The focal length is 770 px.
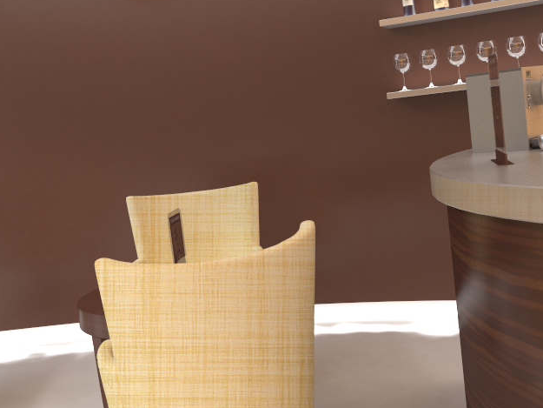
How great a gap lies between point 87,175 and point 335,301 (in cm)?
186

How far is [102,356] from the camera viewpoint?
2466mm

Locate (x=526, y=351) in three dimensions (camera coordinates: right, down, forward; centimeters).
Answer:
(75, 44, 232)

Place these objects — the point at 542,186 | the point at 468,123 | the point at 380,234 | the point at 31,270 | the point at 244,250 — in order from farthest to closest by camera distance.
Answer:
the point at 31,270
the point at 380,234
the point at 468,123
the point at 244,250
the point at 542,186

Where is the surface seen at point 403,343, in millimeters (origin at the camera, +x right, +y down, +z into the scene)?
(745, 785, 4416)

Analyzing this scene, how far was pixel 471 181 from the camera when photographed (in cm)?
238

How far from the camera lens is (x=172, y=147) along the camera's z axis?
5.11m

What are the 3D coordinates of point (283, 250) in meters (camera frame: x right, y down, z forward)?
(0.04, 0.14, 2.29)

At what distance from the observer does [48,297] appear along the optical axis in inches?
208

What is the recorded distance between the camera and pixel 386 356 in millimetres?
4228

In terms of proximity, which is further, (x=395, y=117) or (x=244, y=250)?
(x=395, y=117)

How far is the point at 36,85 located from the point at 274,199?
5.81 ft

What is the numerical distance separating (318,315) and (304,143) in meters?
1.16

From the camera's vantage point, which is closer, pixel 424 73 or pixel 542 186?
pixel 542 186

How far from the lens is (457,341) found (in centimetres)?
434

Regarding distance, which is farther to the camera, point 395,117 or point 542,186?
point 395,117

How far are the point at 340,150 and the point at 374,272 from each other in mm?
807

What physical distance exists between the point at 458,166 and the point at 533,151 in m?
0.43

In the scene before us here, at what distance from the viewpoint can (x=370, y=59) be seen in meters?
4.76

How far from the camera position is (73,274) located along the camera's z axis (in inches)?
207

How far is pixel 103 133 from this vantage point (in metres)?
5.13

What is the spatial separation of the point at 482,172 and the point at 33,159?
3.48 meters

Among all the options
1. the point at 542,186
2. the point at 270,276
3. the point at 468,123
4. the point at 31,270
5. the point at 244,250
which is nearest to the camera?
the point at 542,186
